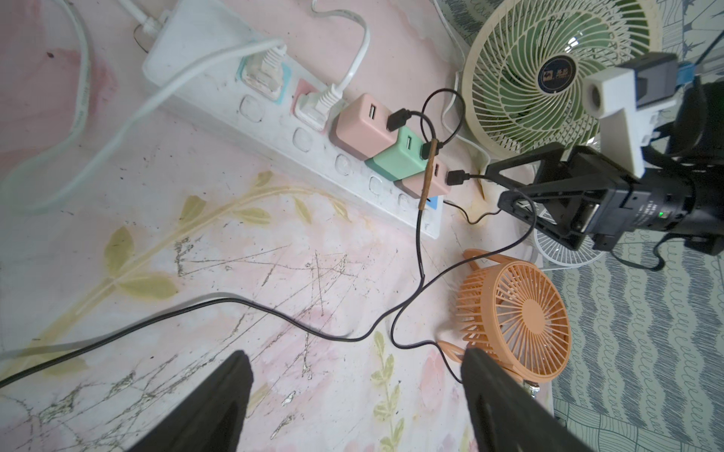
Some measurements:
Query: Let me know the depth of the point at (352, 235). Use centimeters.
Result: 25.6 centimeters
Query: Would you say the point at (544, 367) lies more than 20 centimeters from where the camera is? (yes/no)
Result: yes
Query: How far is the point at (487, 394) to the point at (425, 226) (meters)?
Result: 0.224 meters
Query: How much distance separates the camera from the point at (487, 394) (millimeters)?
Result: 79 millimeters
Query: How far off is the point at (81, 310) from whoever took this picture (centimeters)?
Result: 13.9 centimeters
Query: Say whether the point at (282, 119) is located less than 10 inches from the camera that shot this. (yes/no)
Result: yes
